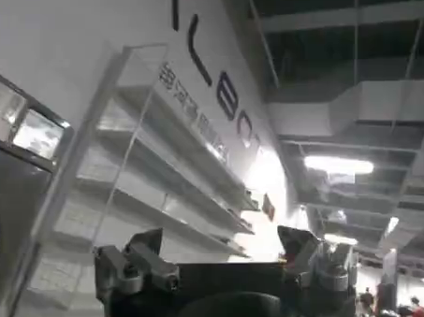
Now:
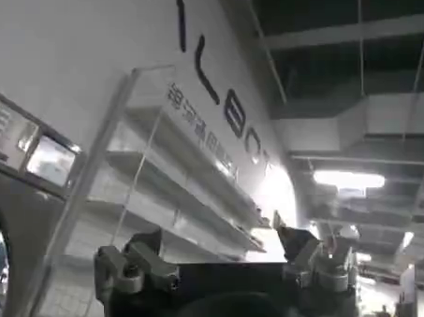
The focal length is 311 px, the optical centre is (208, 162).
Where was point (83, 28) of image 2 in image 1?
[73, 3]
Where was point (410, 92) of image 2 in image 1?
[402, 79]
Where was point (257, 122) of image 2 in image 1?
[250, 105]
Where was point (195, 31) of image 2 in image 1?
[188, 10]
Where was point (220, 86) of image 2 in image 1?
[213, 68]
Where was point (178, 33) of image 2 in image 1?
[171, 11]
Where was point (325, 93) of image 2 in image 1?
[318, 78]
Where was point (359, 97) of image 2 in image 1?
[352, 83]
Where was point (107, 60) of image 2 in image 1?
[97, 37]
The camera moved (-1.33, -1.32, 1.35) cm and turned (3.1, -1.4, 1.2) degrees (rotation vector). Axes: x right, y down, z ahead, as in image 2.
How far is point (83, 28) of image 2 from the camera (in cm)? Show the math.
Match in image 1: (73, 3)
Lens distortion: small
Without the rotation = (73, 3) rotated by (-3.1, 1.4, -1.2) degrees = (82, 28)
Shift in x = 82 - 83 = -1 px, too small to triangulate
Depth ≈ 172.4 cm
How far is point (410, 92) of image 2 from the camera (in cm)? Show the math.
Match in image 1: (402, 79)
Lens distortion: small
Without the rotation = (402, 79) rotated by (-3.1, 1.4, -1.2) degrees = (408, 92)
Shift in x = 408 - 410 = -2 px, too small to triangulate
Depth ≈ 434.7 cm
